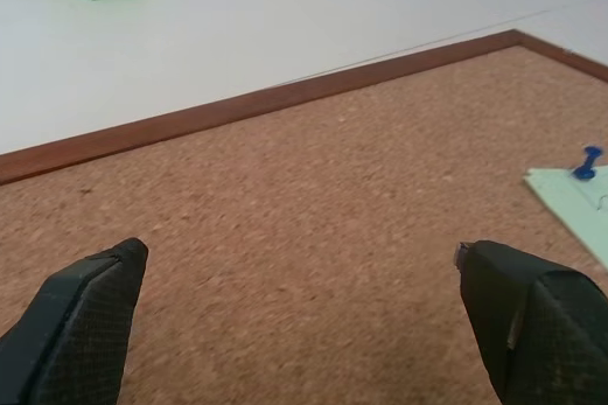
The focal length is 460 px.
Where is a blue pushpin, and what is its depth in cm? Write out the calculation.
Position in the image: (587, 161)
Endpoints: (580, 180), (597, 147)
Apparent span = √((597 - 580)² + (180 - 147)²) = 37 px
True span ≈ 1.5 cm
Depth = focal length × true span / apparent span = 460 × 1.5 / 37 = 18.6 cm
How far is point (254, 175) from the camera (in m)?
0.18
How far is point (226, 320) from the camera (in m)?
0.13
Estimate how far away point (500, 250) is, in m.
0.09
